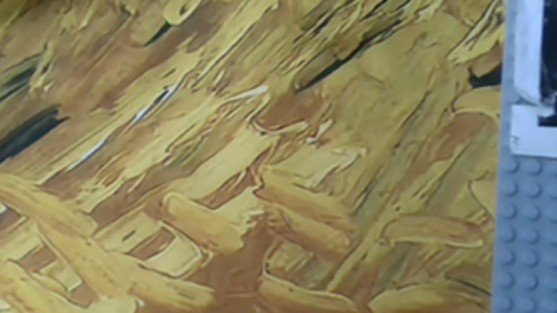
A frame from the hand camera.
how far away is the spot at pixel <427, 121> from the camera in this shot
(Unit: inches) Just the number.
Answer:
10.6
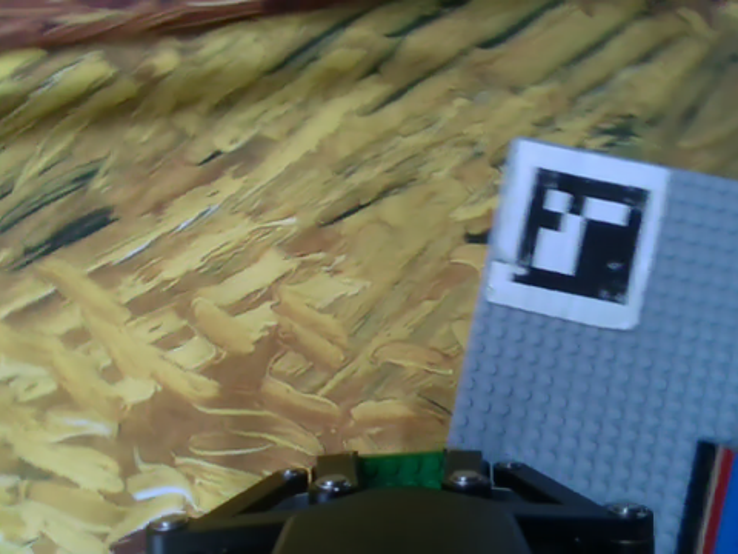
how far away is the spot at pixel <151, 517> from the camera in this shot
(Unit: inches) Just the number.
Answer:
11.7
